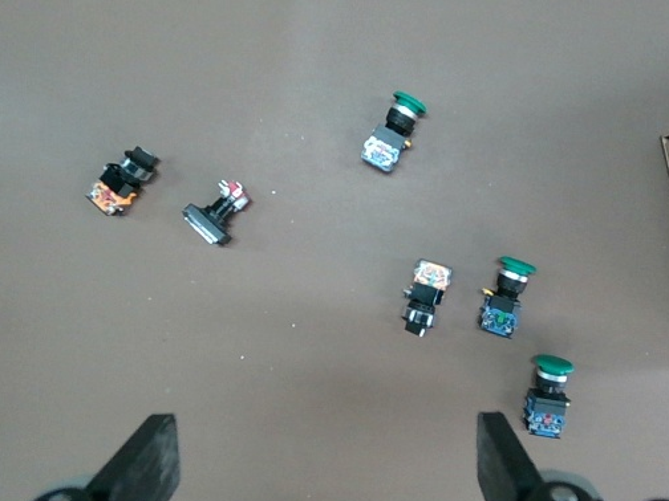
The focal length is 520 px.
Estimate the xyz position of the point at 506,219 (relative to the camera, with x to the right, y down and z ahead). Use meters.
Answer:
(0.181, -0.033, 0.530)

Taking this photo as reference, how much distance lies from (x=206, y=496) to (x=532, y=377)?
38.3 centimetres

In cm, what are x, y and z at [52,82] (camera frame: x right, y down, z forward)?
(-31.2, -18.6, 58.0)

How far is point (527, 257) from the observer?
529 millimetres

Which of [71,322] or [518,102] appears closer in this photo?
[518,102]

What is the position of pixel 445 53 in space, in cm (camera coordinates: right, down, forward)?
(11.6, -20.7, 53.0)

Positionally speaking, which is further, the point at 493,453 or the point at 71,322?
the point at 71,322

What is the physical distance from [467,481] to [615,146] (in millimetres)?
389

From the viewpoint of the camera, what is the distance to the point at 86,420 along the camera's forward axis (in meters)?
0.593

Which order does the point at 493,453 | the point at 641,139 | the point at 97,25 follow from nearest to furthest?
the point at 493,453
the point at 641,139
the point at 97,25

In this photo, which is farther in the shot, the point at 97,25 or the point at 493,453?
the point at 97,25

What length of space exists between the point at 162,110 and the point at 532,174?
15.87 inches

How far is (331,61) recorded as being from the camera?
21.42 inches

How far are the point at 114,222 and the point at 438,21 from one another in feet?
1.351

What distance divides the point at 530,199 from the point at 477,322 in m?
0.141

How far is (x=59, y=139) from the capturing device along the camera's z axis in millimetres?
582

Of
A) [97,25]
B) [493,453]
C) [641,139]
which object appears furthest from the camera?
[97,25]

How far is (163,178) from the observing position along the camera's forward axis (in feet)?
1.869

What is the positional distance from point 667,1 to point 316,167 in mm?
399

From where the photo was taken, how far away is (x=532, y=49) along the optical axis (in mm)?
519

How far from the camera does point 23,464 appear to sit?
0.605m

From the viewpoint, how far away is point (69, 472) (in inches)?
23.58

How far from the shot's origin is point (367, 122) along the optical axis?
0.543m
